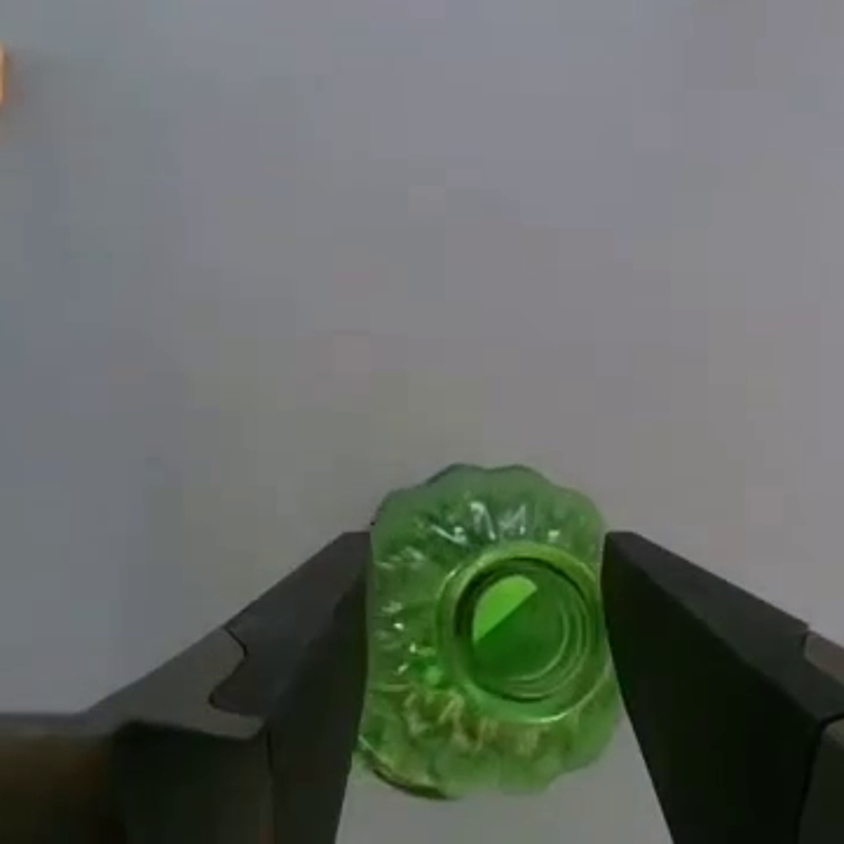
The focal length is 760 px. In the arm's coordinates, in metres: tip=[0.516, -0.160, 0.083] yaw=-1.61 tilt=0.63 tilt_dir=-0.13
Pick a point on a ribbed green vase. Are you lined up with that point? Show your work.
Ribbed green vase: at (484, 631)
Spot straight below the gripper: (482, 564)
Offset right in the picture ~ -0.001 m
Offset up in the picture ~ -0.009 m
Picture right, in the arm's axes = (cos(yaw), sin(yaw)) = (cos(-1.61), sin(-1.61)) = (-0.039, -0.999)
Picture up, in the arm's axes = (-sin(yaw), cos(yaw)) = (0.999, -0.039)
Move = offset right * picture right + offset up * picture up = -0.001 * (-0.039, -0.999) + (-0.009) * (0.999, -0.039) = (-0.009, 0.001) m
Goal = tip + move = (0.516, -0.160) + (-0.009, 0.001) = (0.507, -0.159) m
Distance to move = sqrt((-0.009)**2 + 0.001**2) = 0.009 m
Lined up (within 0.02 m)? 0.009 < 0.02, so yes
